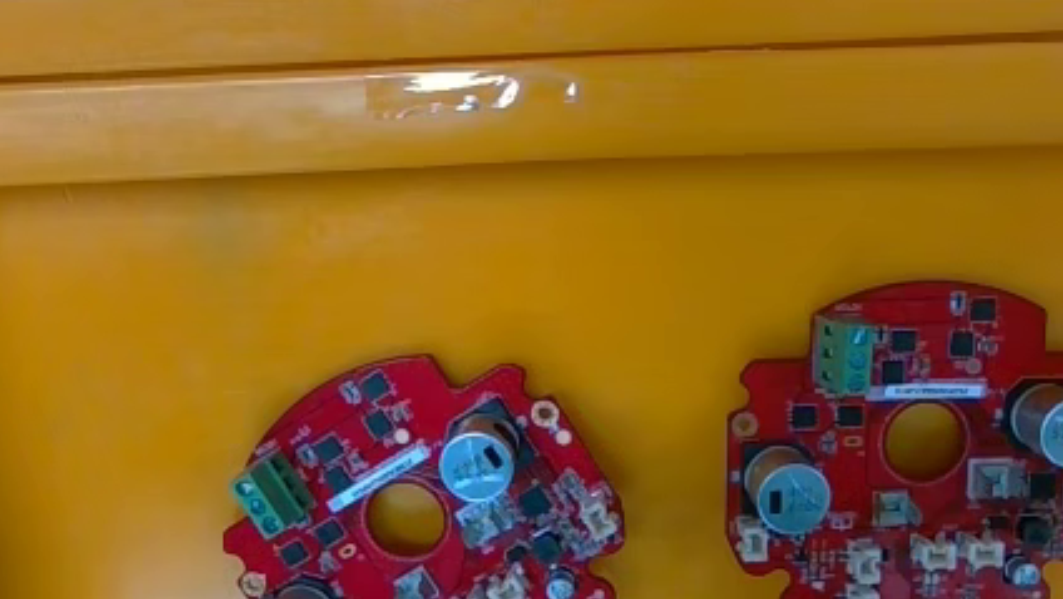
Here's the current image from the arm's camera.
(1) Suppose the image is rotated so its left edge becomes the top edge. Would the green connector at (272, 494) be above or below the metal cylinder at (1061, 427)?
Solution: above
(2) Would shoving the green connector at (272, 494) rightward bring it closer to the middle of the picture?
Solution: yes
